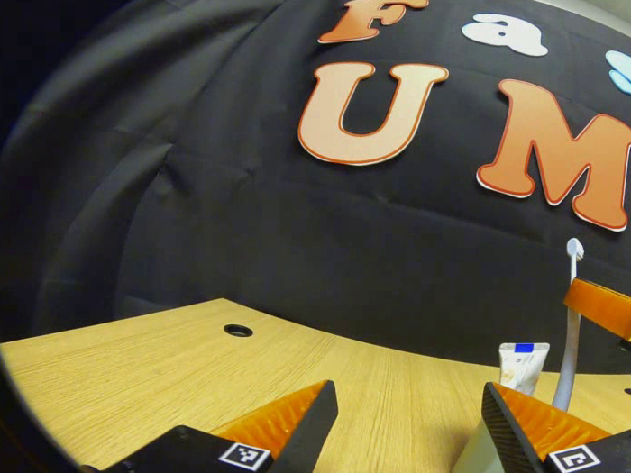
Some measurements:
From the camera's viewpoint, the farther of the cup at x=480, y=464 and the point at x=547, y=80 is the point at x=547, y=80.
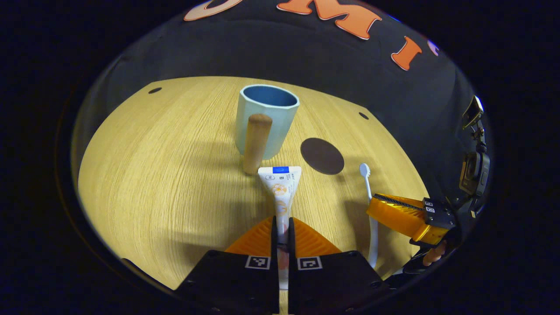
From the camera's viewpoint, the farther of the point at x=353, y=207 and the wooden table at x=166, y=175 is the point at x=353, y=207.
